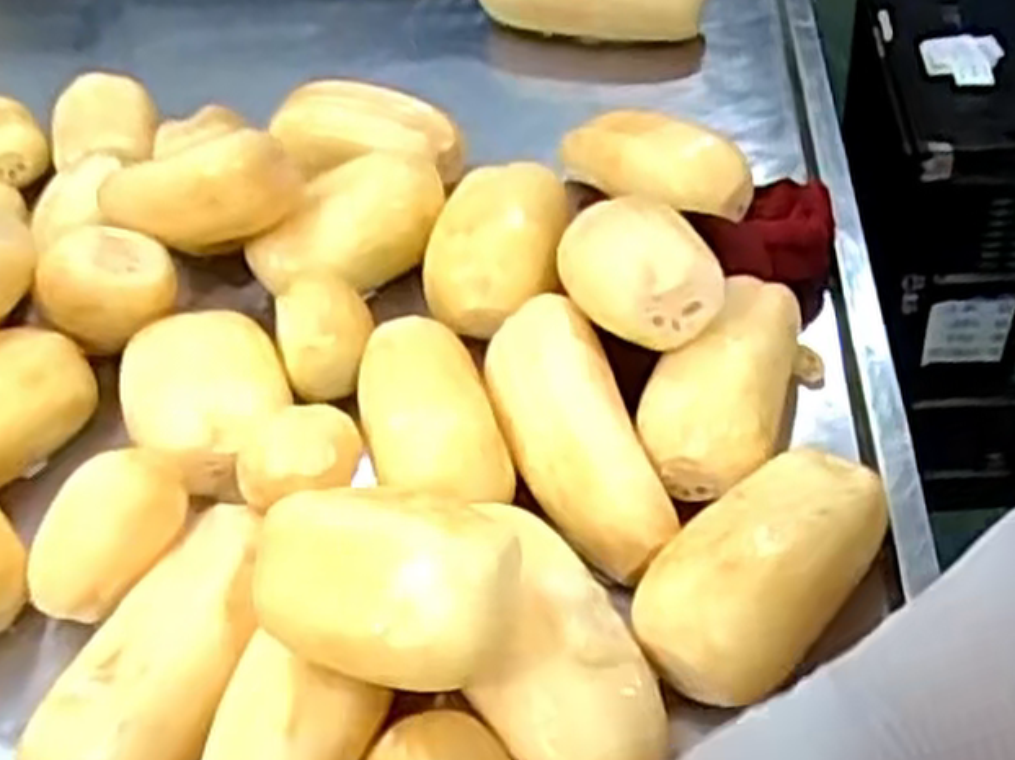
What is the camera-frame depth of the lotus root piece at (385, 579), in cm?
53.0
